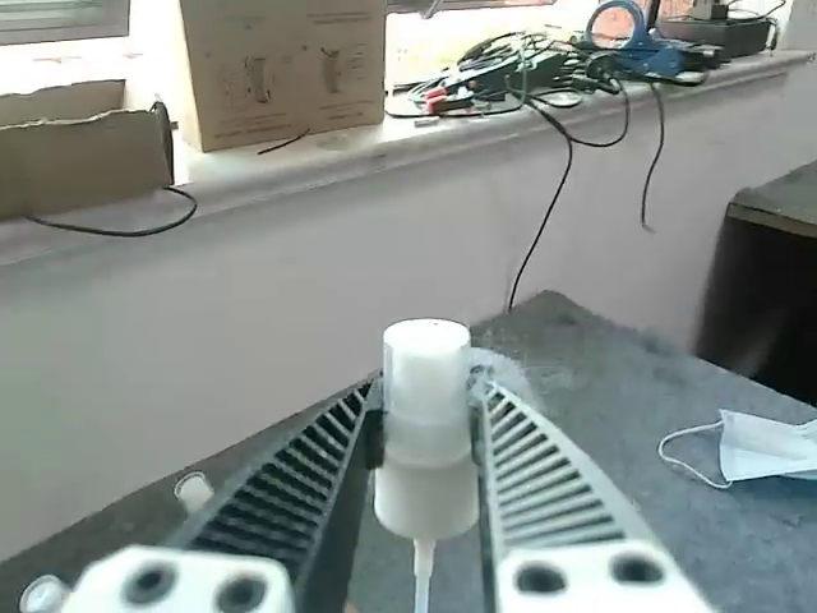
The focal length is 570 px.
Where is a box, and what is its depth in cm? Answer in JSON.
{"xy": [268, 70], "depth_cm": 47.7}
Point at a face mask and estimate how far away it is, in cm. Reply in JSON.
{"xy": [758, 447], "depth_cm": 51.4}
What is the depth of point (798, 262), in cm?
120.5
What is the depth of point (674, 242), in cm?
103.6
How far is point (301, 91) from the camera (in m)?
0.500
